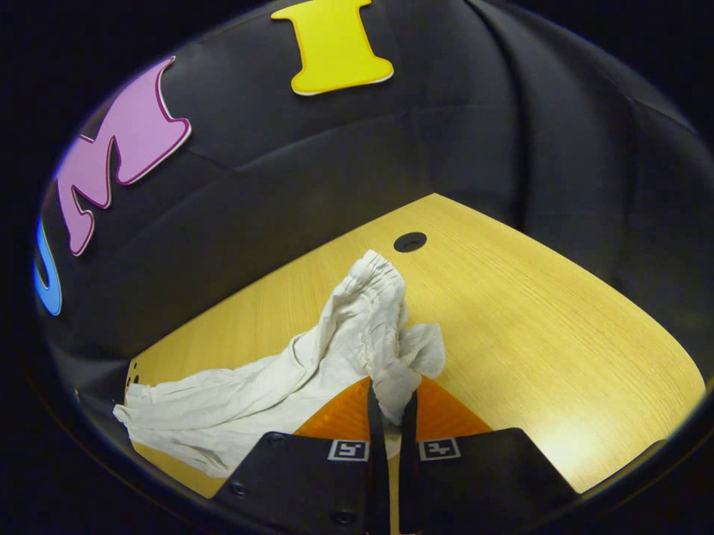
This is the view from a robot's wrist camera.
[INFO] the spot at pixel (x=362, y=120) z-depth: 32 centimeters.
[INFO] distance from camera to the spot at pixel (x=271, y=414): 19 centimeters.
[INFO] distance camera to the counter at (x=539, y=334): 17 centimeters.
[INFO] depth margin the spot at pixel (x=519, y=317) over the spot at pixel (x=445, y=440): 14 centimeters.
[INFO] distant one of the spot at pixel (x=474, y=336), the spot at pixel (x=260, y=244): The spot at pixel (x=260, y=244).
